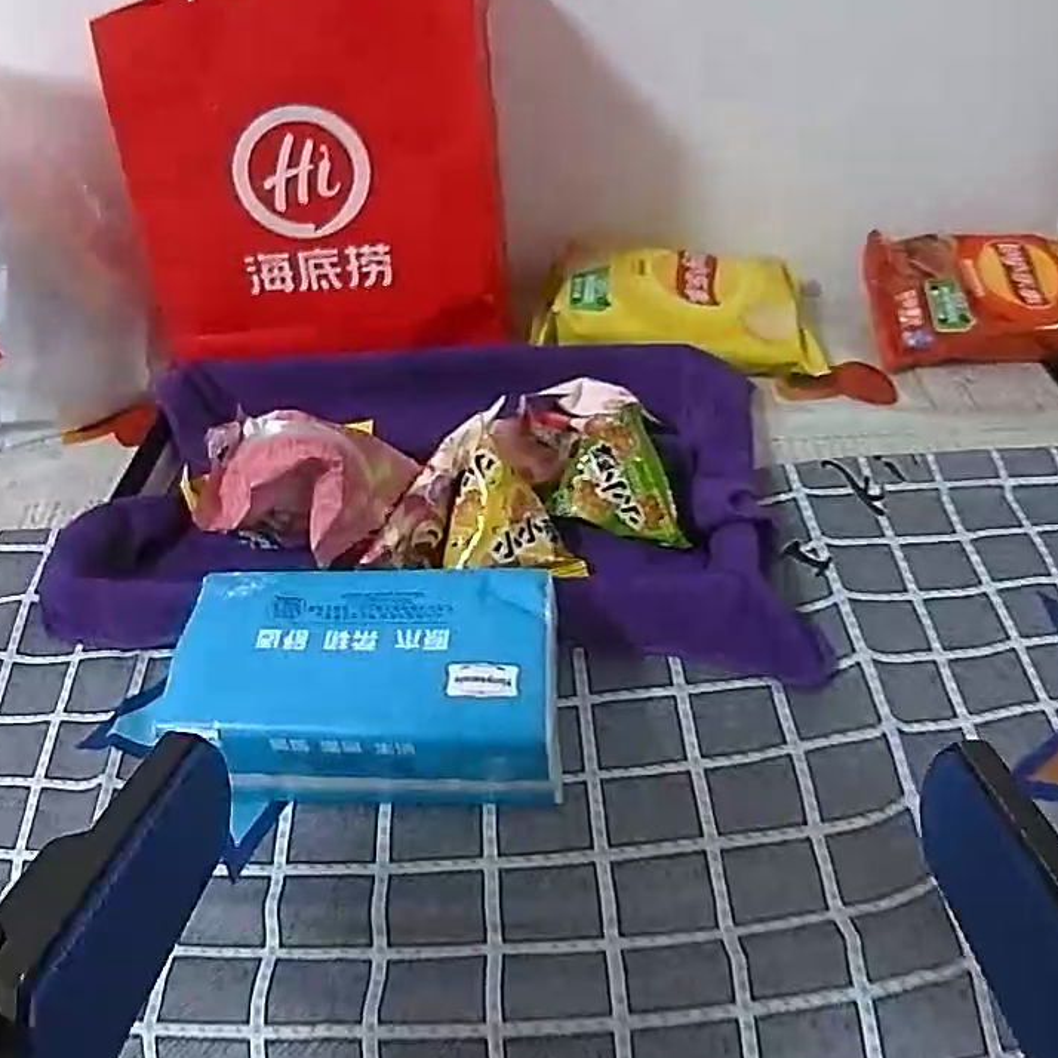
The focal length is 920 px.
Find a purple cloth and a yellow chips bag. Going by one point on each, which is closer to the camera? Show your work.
Purple cloth: pixel (704, 406), depth ≈ 51.4 cm
Yellow chips bag: pixel (677, 298), depth ≈ 58.7 cm
Comparison: 51.4 < 58.7
Closer: purple cloth
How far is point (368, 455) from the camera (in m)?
0.406
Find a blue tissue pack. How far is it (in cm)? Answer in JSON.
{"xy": [384, 686], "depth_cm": 32.8}
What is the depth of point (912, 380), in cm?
58.7
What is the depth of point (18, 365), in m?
0.513
